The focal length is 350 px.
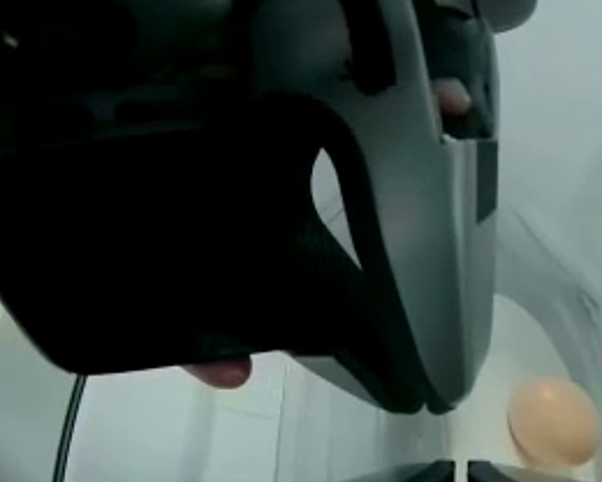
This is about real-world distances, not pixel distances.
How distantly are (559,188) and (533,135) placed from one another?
0.055 meters

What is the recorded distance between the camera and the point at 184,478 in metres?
0.186

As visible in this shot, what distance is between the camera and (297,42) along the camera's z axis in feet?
0.258

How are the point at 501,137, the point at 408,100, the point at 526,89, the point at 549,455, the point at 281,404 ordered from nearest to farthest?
the point at 408,100 → the point at 549,455 → the point at 526,89 → the point at 501,137 → the point at 281,404

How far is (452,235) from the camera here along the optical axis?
80mm

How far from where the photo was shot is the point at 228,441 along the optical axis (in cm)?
20.9

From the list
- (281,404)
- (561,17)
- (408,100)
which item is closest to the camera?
(408,100)

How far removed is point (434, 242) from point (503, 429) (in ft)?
0.360

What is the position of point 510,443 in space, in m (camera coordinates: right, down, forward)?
(0.087, 0.091, 0.120)

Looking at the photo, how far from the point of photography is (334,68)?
0.257 ft

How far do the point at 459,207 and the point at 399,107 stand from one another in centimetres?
2.7

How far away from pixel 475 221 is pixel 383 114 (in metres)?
0.036

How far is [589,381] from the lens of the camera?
25.8 cm

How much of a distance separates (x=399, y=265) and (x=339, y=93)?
0.043 meters

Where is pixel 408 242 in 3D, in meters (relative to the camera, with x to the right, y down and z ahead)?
(0.026, 0.000, 0.084)

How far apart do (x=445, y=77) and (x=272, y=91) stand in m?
0.043

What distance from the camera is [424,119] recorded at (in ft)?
0.245

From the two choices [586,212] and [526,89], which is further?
[586,212]

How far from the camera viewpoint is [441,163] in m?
0.076

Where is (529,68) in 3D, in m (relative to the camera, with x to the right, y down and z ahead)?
(0.116, -0.104, 0.163)

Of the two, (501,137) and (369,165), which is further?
(501,137)

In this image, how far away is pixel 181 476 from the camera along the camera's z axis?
7.33 inches

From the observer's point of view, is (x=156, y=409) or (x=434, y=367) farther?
(x=156, y=409)
